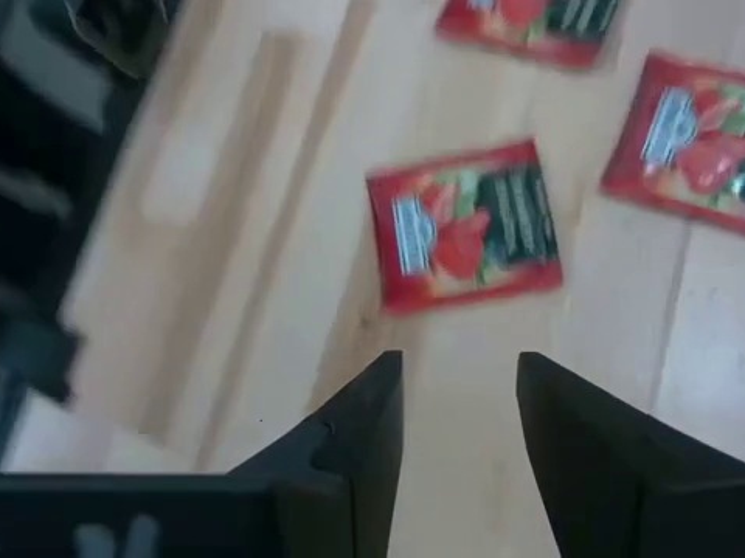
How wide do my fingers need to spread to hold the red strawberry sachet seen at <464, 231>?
Approximately 74 mm.
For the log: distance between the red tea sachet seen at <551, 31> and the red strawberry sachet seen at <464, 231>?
~100 mm
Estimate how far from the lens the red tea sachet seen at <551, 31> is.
Estimated at 225 mm.
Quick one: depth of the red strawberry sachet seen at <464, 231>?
Roughly 213 mm.
